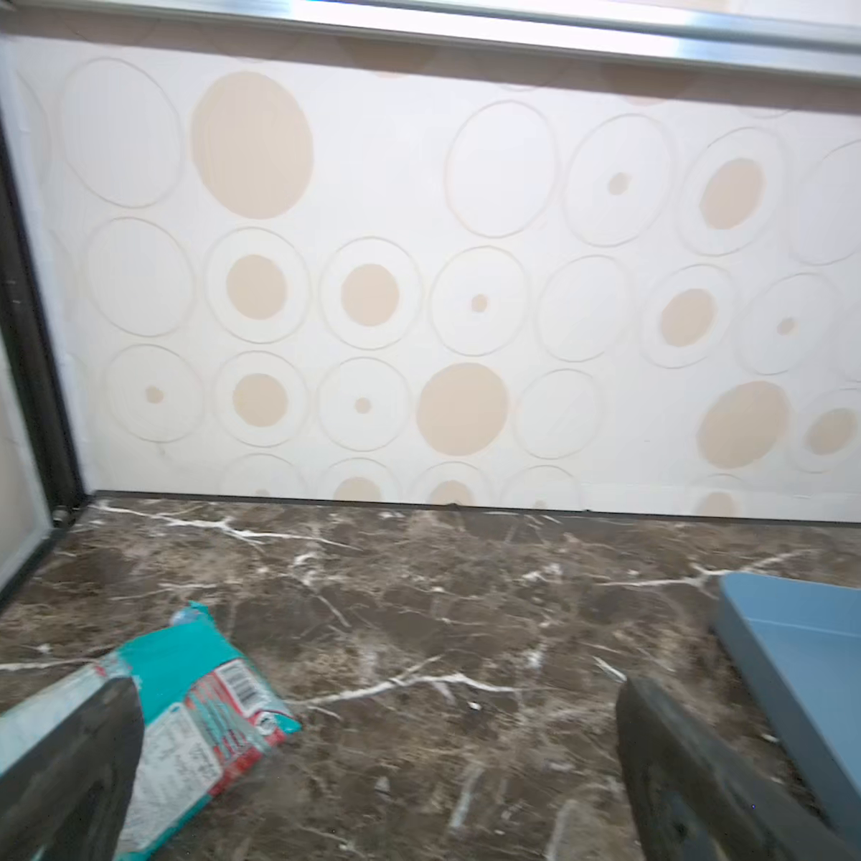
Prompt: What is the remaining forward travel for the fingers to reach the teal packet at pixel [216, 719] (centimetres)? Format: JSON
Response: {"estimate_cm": 12.1}

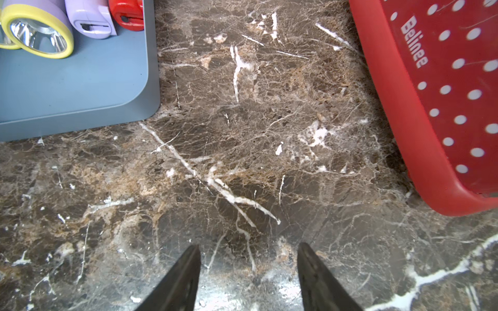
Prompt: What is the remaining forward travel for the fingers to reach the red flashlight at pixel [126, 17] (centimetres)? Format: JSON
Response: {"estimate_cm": 16.9}

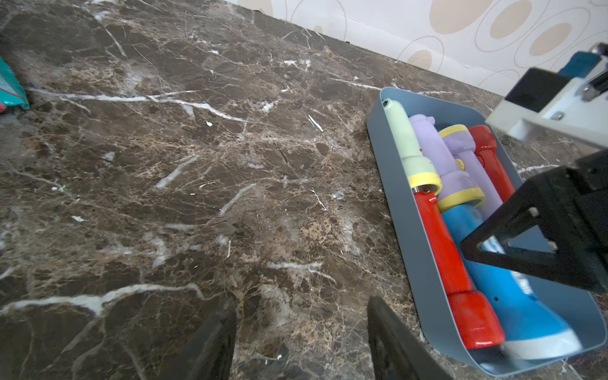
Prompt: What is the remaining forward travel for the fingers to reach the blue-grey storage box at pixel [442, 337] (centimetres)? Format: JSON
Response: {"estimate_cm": 3.5}

